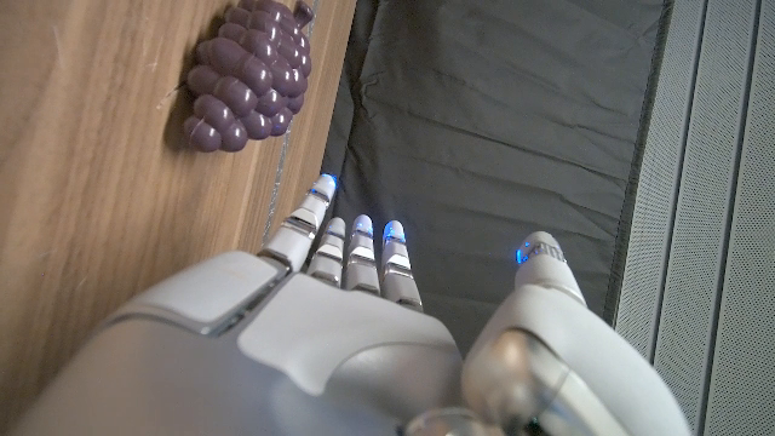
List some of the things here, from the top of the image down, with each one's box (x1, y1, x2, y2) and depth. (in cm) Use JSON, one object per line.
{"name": "purple plastic grape bunch", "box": [184, 0, 312, 151], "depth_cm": 16.1}
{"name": "black fabric sheet", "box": [322, 0, 662, 351], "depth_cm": 67.4}
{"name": "gray perforated metal panel", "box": [615, 0, 704, 360], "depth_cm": 124.1}

